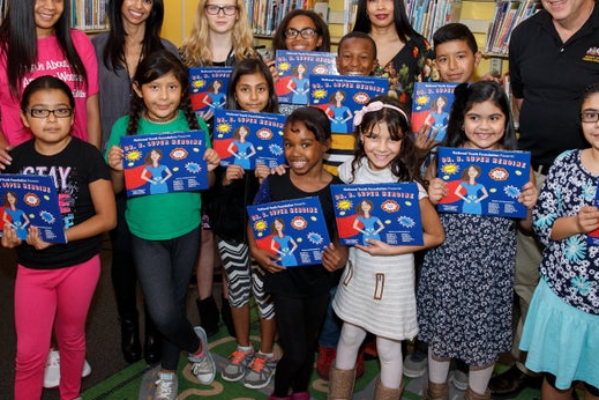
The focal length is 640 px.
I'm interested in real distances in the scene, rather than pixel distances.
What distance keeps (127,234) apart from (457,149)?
1671 millimetres

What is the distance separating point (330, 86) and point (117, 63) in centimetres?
112

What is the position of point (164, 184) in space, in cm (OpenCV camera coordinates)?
(-57, -7, 272)

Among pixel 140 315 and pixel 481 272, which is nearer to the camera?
pixel 481 272

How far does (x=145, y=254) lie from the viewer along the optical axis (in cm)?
285

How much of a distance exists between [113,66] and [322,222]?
148 centimetres

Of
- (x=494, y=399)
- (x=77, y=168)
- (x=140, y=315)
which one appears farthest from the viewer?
(x=140, y=315)

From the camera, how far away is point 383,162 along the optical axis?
259cm

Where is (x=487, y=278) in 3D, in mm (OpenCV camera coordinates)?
(771, 319, 2605)

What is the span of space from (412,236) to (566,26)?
1.24 m

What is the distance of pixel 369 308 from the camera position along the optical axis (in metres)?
2.64

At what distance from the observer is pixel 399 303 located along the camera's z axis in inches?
102

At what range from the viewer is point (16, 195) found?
245 cm

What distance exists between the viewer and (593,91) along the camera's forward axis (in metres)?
2.28

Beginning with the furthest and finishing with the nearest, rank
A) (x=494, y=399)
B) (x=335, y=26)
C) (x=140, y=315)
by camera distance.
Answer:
(x=335, y=26), (x=140, y=315), (x=494, y=399)

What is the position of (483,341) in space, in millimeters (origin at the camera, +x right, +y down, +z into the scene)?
(763, 587, 2654)

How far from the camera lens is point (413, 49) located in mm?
3382

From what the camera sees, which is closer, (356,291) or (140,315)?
(356,291)

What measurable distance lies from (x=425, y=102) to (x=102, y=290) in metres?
2.58

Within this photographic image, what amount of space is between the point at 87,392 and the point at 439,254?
1857mm

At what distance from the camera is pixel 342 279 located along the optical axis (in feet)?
9.03

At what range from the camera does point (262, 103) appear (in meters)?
3.04

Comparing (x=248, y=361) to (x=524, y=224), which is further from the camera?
(x=248, y=361)
